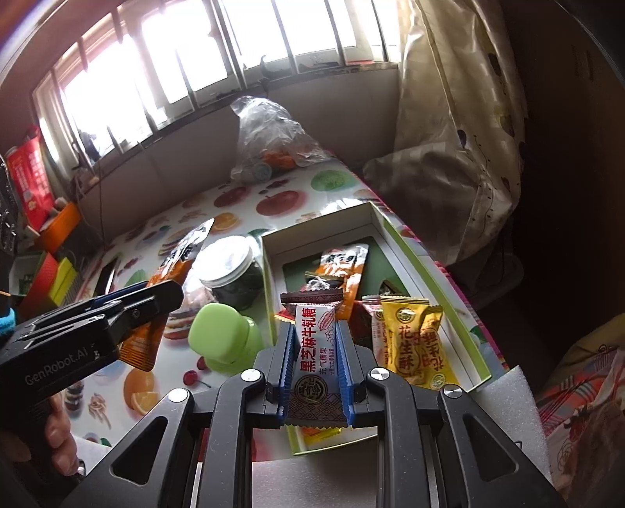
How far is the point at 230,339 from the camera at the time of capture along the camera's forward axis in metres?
0.170

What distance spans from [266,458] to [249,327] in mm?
117

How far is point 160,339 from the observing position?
0.395 feet

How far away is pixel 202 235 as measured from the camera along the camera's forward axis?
0.537ft

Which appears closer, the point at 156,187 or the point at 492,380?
the point at 492,380

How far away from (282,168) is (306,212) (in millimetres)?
200

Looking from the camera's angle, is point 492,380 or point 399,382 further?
point 492,380

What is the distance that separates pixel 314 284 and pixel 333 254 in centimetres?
7.0

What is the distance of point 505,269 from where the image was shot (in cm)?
51.5

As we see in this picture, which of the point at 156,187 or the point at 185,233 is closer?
the point at 185,233

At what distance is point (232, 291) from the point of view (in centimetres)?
24.6

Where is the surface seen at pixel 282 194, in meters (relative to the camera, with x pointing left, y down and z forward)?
(0.057, -0.137, 0.448)

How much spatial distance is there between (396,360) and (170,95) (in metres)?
0.804

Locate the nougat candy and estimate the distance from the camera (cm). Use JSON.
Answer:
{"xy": [314, 351], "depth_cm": 10.2}

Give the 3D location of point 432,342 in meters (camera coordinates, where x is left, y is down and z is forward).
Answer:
(-0.094, 0.059, 0.164)

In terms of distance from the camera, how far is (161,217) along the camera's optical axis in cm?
56.5

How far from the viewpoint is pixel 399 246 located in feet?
0.802

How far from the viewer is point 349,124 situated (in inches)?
23.33
